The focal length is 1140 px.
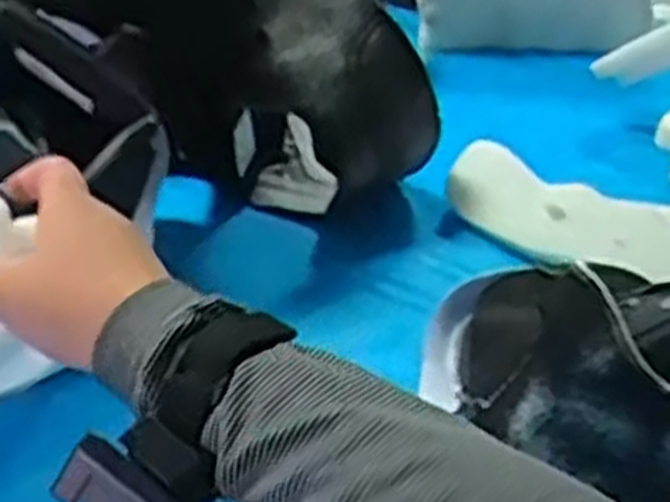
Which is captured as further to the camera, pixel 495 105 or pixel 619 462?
pixel 495 105

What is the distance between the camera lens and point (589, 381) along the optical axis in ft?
1.882

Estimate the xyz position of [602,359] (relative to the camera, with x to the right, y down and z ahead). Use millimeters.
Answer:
(134, 54, 564)

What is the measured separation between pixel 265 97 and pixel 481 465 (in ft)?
1.793

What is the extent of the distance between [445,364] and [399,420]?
0.346 meters

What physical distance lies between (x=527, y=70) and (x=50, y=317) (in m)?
0.780

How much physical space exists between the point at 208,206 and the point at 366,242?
0.129m

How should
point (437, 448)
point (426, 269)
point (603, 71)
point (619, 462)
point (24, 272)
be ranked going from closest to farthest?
point (437, 448) < point (24, 272) < point (619, 462) < point (426, 269) < point (603, 71)

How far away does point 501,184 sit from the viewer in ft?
2.966

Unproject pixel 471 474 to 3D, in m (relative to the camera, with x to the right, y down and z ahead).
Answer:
(0.045, 0.074, 0.372)

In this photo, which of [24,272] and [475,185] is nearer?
[24,272]

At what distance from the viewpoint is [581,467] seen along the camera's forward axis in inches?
23.24

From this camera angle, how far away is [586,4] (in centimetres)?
119.4

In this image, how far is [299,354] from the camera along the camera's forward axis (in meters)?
0.439

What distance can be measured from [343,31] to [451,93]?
1.207ft

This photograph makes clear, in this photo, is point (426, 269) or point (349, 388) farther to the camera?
point (426, 269)

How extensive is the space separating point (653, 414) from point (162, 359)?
0.257 meters

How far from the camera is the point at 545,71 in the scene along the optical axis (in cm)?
115.4

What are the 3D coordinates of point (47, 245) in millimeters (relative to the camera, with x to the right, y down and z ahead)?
(-123, -2, 493)

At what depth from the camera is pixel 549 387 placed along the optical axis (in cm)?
60.7

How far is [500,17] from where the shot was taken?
1.262 metres

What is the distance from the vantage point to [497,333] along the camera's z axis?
0.779 m

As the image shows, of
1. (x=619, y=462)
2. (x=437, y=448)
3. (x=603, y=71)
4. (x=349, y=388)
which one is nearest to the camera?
(x=437, y=448)
